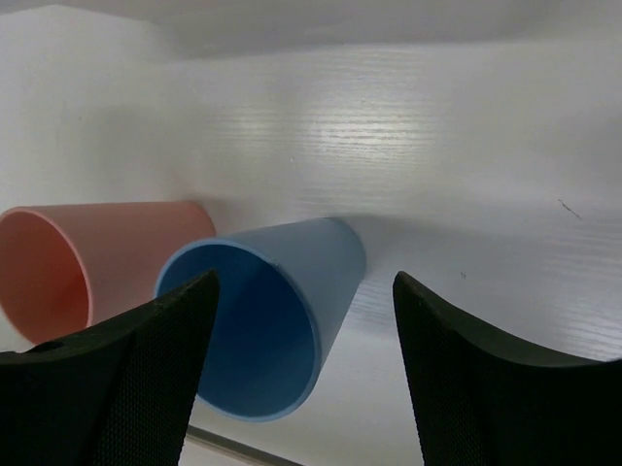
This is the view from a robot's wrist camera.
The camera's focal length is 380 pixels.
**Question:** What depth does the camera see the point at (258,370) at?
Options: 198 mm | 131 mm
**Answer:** 198 mm

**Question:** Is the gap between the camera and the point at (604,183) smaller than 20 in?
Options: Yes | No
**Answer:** Yes

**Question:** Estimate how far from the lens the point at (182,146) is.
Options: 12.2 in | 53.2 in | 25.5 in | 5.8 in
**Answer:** 12.2 in

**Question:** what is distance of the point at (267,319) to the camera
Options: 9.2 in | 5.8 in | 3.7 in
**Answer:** 9.2 in

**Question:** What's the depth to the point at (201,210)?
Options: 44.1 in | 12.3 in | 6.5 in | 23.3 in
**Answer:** 12.3 in

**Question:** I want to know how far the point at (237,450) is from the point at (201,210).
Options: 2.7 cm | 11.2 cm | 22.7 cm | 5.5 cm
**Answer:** 22.7 cm

